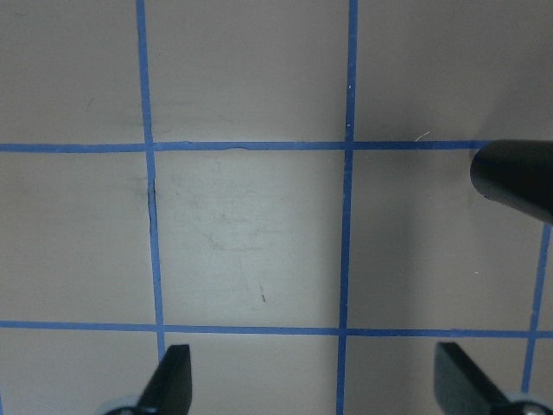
### the depth at the spot at column 206, row 89 in cm? Round it. Return JSON.
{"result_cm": 47}

### Can you tell how far the spot at column 345, row 213 is from the camera in cm? Round it. Return JSON.
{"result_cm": 49}

### In this picture, how far from the camera is the spot at column 191, row 174 in cm? Round it. Return JSON.
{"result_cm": 49}

### Tell me how far into the scene the spot at column 452, row 200 sits, measured from the camera. Report lengths in cm. Round it. Return JSON.
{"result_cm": 48}

### Please report the distance between the lens and the spot at column 455, row 367. Report lengths in cm. Round it. Return JSON.
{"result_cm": 13}

### Tell me how far into the scene the spot at column 184, row 31 sits, measured from the camera. Report lengths in cm. Round it. Return JSON.
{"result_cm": 46}

